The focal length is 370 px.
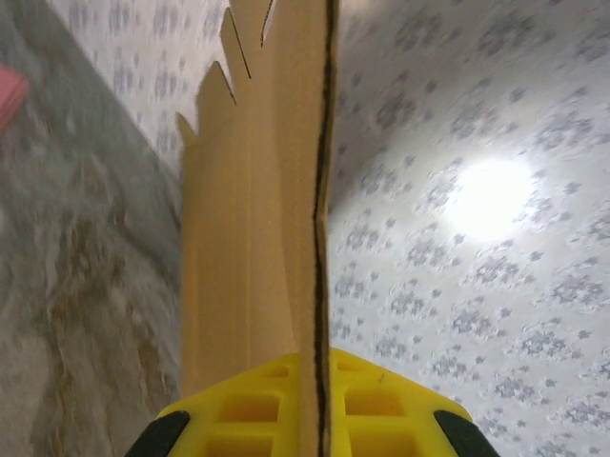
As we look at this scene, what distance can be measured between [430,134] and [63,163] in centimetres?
47.1

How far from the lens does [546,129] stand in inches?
15.15

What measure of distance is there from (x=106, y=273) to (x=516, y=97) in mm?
517

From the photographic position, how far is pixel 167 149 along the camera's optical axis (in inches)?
23.81

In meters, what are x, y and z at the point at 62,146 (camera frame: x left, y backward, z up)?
(0.329, -0.498, 0.112)

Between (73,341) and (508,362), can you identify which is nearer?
(73,341)

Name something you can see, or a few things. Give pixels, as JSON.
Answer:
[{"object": "paper box", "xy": [250, 248]}]

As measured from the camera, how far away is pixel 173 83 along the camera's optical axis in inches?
21.68

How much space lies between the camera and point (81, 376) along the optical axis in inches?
15.72

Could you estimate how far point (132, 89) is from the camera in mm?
586

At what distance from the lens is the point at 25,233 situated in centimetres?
41.9

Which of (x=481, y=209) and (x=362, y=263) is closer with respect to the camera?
(x=481, y=209)

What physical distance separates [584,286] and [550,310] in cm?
4.9

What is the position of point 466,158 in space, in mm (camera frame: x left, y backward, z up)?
(-185, -427, 81)

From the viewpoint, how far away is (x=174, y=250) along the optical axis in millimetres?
558

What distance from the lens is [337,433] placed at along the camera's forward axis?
0.057 m

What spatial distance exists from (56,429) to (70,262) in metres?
0.181
